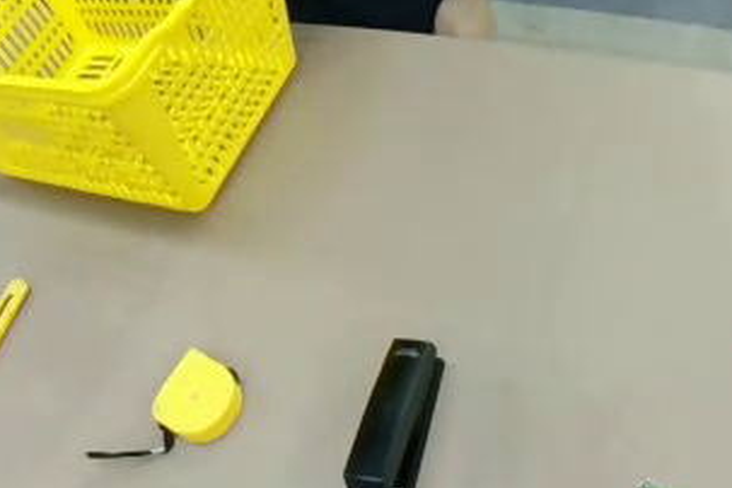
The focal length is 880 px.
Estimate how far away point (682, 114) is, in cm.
67.0
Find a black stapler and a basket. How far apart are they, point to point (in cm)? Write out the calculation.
Black stapler: pixel (394, 426), depth ≈ 52.8 cm
Basket: pixel (136, 3), depth ≈ 84.5 cm
Offset across the image ≈ 43.9 cm
Depth offset = 84.5 − 52.8 = 31.7 cm
Straight-line distance = √(offset across the image² + depth offset²) = √(43.9² + 31.7²) = 54.1 cm
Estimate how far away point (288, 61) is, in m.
0.785
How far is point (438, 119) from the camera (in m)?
0.730
